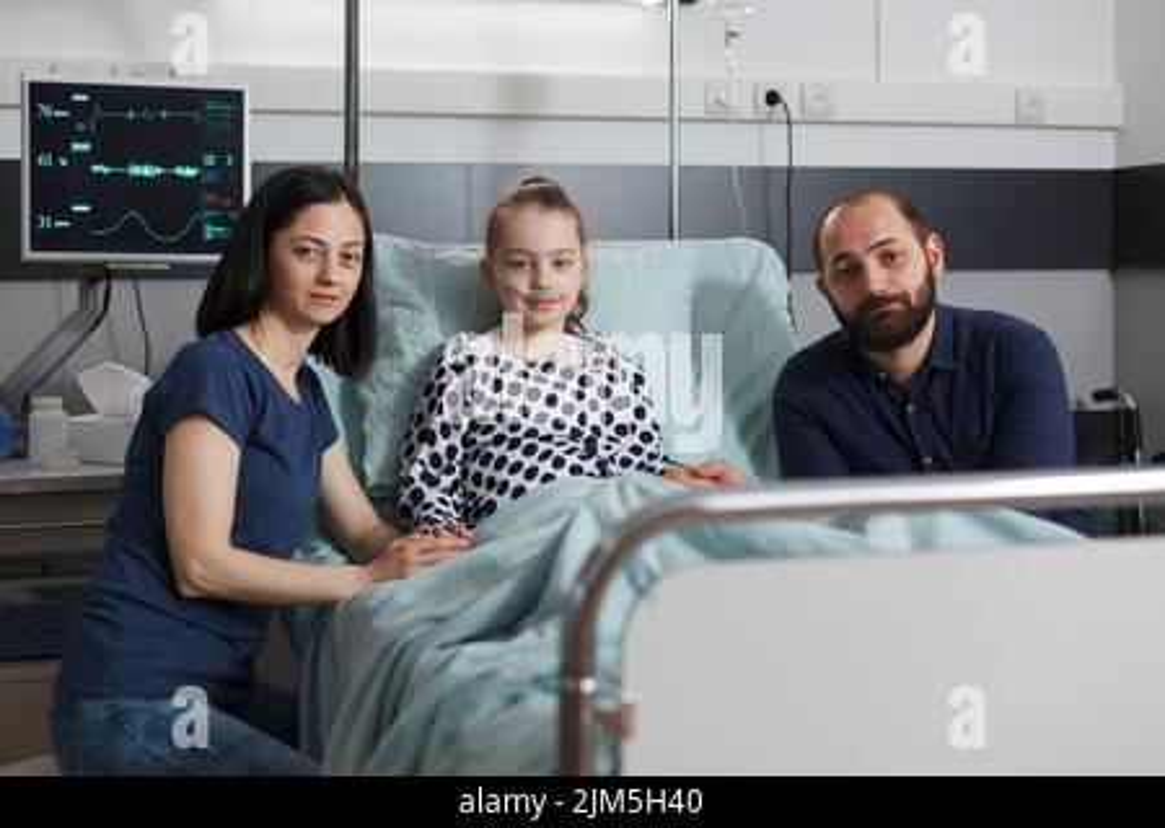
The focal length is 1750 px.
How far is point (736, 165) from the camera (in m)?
3.94
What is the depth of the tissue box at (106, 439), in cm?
308.6
